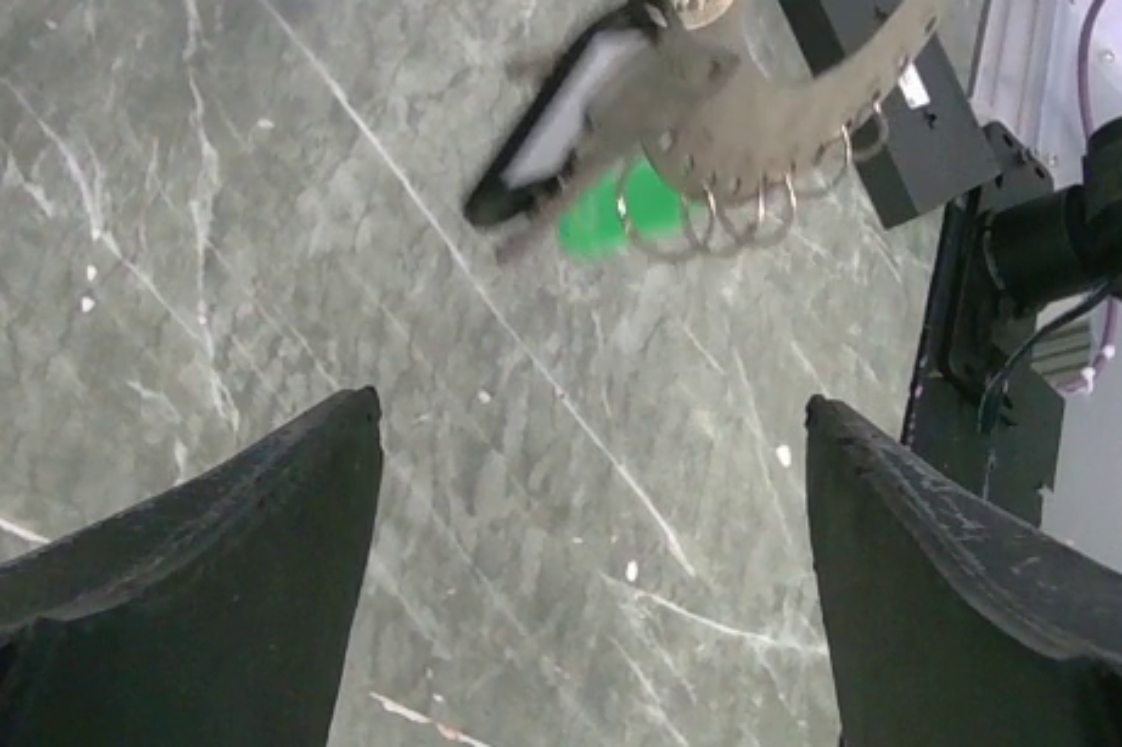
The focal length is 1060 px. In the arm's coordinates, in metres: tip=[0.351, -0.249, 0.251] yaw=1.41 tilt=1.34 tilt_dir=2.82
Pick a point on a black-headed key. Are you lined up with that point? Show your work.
Black-headed key: pixel (561, 139)
Where the gripper would land if lowered straight down: (184, 583)
Error right in the picture ~ -0.010 m (as if seen from straight overhead; perspective puts the point's pixel right of the landing spot)
Error up in the picture ~ 0.038 m
Picture right, in the arm's axes = (cos(yaw), sin(yaw)) = (cos(1.41), sin(1.41)) = (0.160, 0.987)
Picture up, in the arm's axes = (-sin(yaw), cos(yaw)) = (-0.987, 0.160)
Move = error right * picture right + error up * picture up = -0.010 * (0.160, 0.987) + 0.038 * (-0.987, 0.160) = (-0.039, -0.004) m
Goal = tip + move = (0.351, -0.249) + (-0.039, -0.004) = (0.312, -0.253) m
Length of the move = sqrt((-0.039)**2 + (-0.004)**2) = 0.039 m
Lined up (within 0.02 m)? 0.039 >= 0.02, so no
